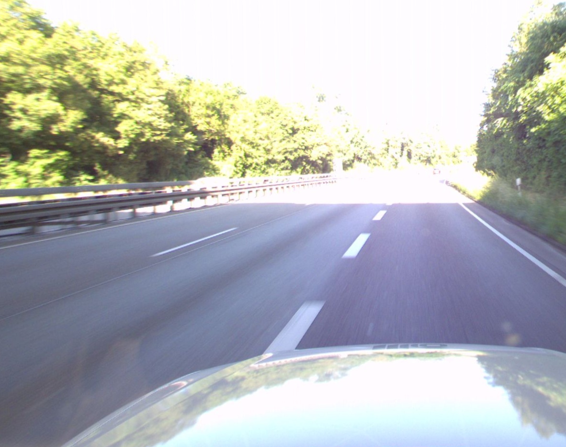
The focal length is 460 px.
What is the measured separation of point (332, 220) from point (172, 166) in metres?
52.3

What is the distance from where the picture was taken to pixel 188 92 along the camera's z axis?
207ft

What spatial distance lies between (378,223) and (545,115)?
465 inches

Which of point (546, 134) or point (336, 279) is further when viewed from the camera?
point (546, 134)

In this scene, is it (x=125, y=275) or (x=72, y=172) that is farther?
(x=72, y=172)

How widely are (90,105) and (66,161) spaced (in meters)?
5.86

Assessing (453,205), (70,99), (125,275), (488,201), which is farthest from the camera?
(70,99)

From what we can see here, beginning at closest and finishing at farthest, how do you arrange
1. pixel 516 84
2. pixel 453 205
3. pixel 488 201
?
pixel 488 201
pixel 453 205
pixel 516 84

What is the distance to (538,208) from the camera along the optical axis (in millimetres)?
10801

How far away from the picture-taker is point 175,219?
1614 cm

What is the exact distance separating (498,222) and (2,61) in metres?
36.8

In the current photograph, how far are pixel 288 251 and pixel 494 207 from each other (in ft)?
31.1

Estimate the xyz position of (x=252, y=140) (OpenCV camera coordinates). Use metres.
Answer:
(-4.04, -12.47, 73.04)

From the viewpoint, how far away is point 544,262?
6.81 m

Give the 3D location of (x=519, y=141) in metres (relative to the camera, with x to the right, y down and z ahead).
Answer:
(13.99, -4.65, 24.89)

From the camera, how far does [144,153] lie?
50.4 meters

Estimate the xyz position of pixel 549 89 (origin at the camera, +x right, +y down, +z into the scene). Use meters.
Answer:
(11.73, -5.81, 18.04)

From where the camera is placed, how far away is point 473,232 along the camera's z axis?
33.9 feet

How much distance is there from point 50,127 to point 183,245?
29.8m

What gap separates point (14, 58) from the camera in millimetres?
34517

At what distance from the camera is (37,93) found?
3739 cm

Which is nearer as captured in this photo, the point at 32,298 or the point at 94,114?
the point at 32,298

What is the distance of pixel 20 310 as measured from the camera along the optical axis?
20.6ft
